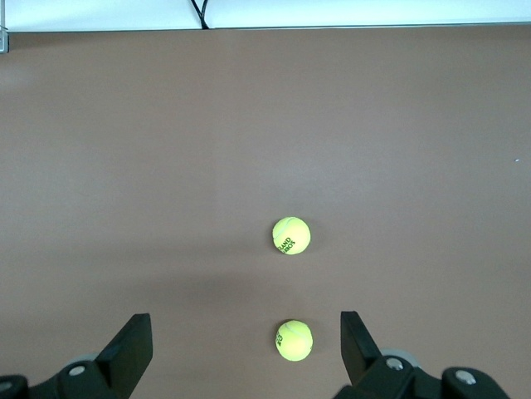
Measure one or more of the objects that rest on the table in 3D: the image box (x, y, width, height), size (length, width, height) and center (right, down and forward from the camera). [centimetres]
yellow tennis ball: [275, 320, 38, 42]; [6.3, 6.1, 5.9]; [5.2, 25.2, 58.1] cm
yellow tennis ball: [272, 217, 39, 37]; [6.3, 6.2, 5.4]; [4.6, 6.4, 58.5] cm

